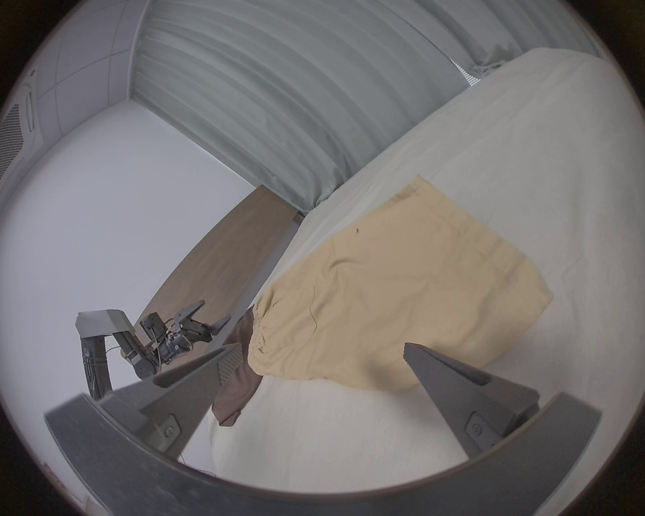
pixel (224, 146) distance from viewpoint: 1.14 metres
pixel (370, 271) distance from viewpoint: 0.24 metres
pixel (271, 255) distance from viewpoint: 1.20 metres
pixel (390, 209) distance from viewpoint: 0.26 metres
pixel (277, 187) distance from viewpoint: 1.34 metres
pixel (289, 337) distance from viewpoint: 0.30 metres
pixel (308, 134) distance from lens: 0.95 metres
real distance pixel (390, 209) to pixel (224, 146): 1.49 metres
